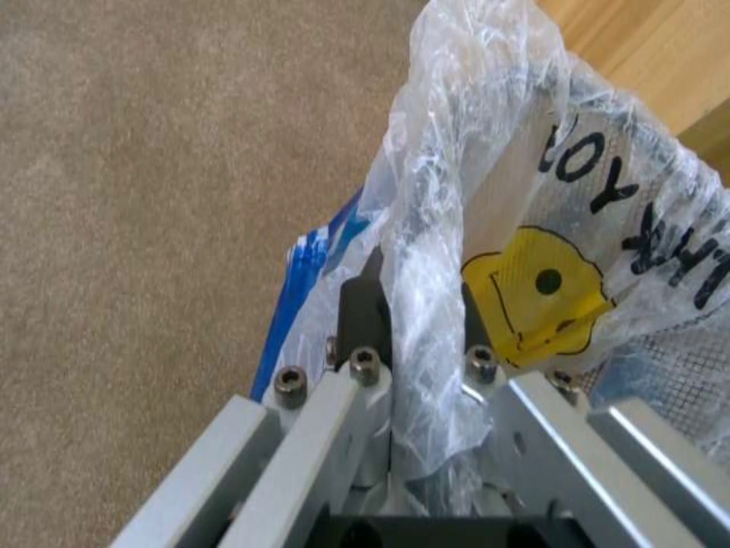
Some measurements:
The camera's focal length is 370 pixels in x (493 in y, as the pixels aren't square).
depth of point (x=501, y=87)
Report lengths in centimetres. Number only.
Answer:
13.9
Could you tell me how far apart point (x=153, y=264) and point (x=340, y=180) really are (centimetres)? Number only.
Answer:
27.0
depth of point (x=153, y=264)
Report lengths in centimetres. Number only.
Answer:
42.0
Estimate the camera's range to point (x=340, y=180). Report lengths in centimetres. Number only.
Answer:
56.4
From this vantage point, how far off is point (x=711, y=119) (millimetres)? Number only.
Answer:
220
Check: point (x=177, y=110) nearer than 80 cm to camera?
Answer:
yes
